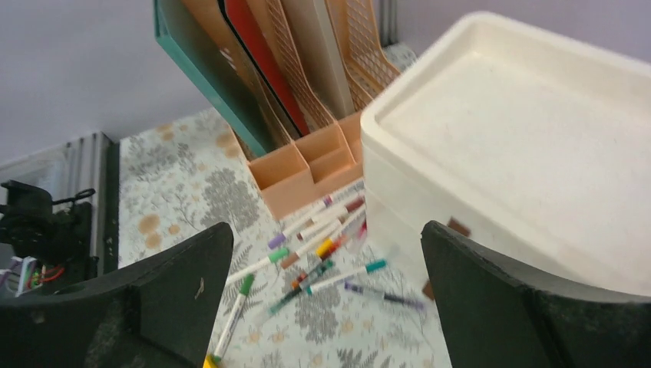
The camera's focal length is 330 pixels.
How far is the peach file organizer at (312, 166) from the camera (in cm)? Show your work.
Physical span ≈ 10.5 cm
Opposite edges: (303, 137), (329, 193)
Span in the image = sqrt((329 - 303)^2 + (193 - 137)^2) = 62 px
Depth = focal length * physical span / span in the image = 330 * 10.5 / 62 = 55.9 cm
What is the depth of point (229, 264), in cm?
14.5
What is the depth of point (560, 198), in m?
0.259
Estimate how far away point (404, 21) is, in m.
0.766
